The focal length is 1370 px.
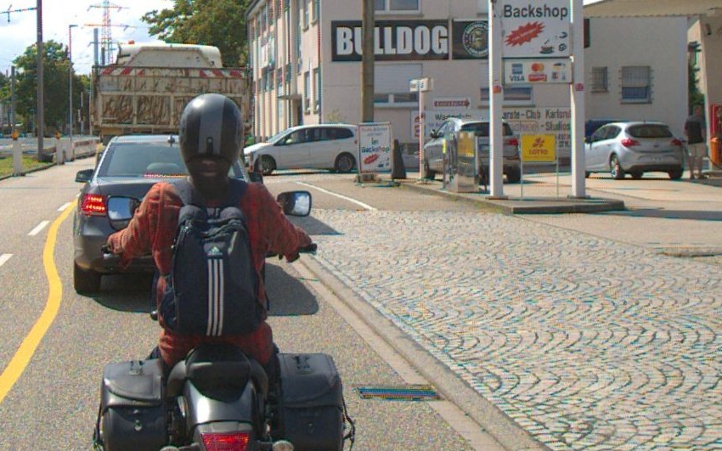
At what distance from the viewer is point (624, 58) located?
61.5m

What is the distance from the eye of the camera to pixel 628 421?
745 centimetres

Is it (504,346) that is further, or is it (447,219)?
(447,219)

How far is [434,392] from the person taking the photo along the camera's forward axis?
8.53m

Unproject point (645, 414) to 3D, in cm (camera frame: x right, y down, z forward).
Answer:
(150, 95, 763)

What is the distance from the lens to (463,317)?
11400 millimetres

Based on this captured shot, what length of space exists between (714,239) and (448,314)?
25.2ft

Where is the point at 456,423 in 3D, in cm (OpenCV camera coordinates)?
(50, 102, 759)

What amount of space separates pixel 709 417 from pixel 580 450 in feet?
3.38

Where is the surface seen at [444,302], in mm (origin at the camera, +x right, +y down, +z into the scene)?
(719, 641, 12246)

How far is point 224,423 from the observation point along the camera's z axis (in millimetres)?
4511

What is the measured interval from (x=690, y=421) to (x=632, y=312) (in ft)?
12.2

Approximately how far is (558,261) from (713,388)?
7.21m

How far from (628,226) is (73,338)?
1201cm

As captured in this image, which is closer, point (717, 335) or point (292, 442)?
point (292, 442)

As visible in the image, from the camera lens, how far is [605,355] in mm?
9348

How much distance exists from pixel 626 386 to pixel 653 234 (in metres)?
10.7

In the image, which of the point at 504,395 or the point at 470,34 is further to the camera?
the point at 470,34

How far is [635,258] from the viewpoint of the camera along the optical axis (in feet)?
50.6

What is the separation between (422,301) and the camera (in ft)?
40.7

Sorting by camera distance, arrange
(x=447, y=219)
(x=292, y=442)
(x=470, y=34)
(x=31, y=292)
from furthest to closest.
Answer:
1. (x=470, y=34)
2. (x=447, y=219)
3. (x=31, y=292)
4. (x=292, y=442)

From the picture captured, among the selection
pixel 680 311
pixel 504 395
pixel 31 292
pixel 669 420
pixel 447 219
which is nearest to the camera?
pixel 669 420

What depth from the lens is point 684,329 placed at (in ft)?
33.6
